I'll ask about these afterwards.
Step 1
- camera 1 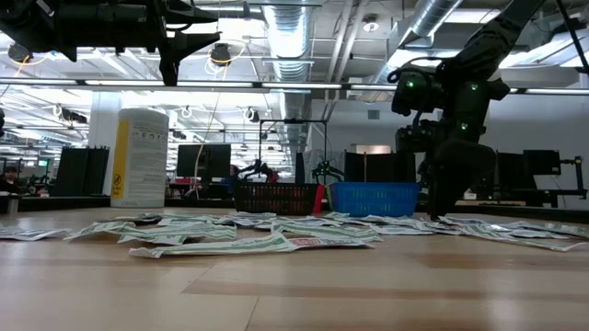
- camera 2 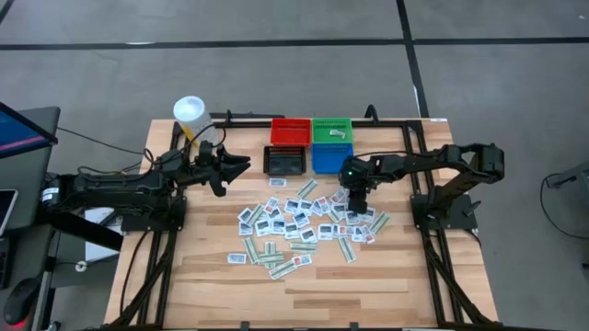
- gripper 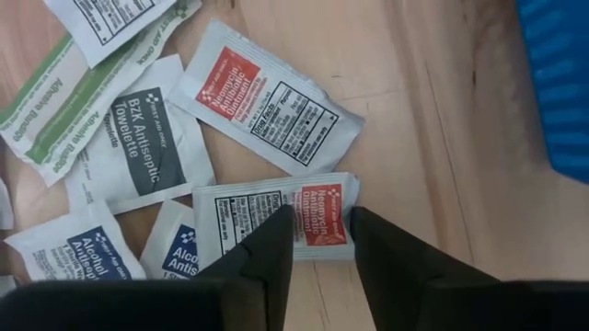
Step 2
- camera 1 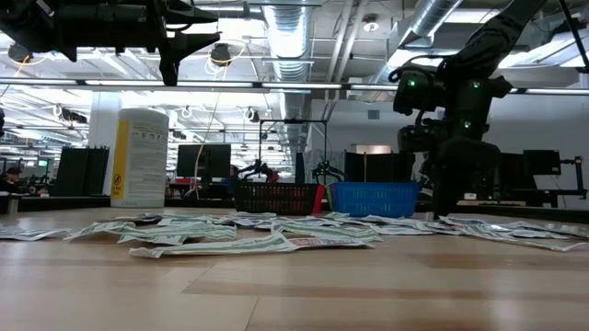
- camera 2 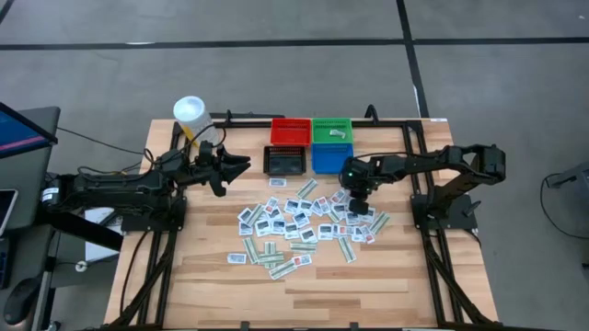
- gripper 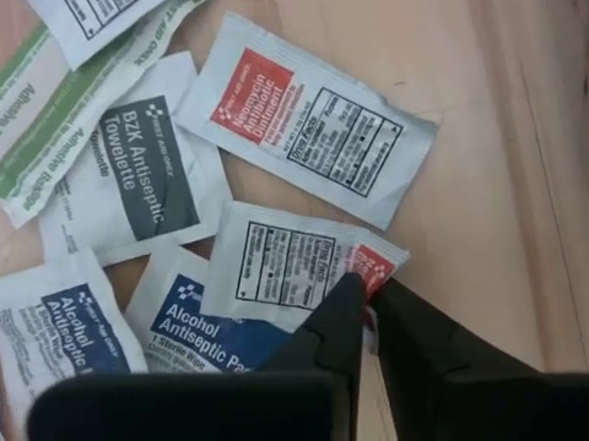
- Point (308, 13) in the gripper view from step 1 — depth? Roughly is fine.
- 10 centimetres
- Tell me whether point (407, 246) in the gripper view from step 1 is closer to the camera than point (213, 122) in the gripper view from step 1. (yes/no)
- Yes
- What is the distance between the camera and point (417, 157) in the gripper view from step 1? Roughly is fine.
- 10 centimetres
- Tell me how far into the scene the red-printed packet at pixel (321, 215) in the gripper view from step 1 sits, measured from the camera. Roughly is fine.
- 10 centimetres
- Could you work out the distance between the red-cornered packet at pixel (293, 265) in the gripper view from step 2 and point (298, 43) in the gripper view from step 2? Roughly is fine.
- 6 centimetres
